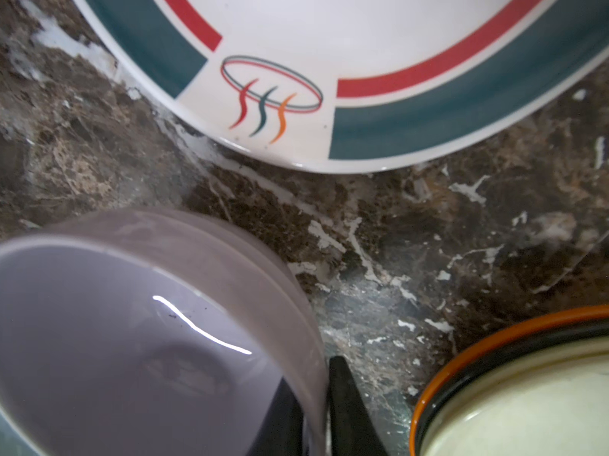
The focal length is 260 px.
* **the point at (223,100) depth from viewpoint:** 3.3 in
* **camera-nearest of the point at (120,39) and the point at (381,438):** the point at (120,39)
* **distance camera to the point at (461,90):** 2.8 in
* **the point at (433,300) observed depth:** 4.6 in
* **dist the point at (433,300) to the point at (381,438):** 3.9 in
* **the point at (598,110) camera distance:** 3.2 in
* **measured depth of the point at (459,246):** 4.1 in
